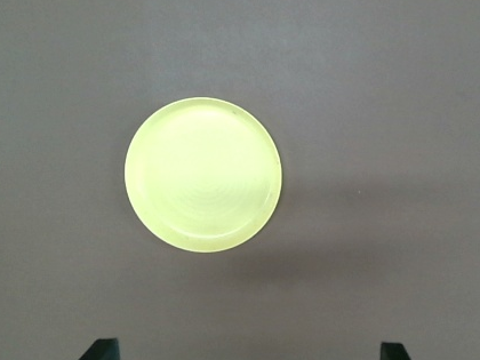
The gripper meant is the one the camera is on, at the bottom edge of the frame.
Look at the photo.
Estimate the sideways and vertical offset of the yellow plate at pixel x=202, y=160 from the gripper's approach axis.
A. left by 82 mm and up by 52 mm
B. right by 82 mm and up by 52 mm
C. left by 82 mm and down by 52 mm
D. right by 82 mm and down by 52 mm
A.
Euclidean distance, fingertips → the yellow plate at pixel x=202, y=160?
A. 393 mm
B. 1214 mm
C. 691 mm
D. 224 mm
A.
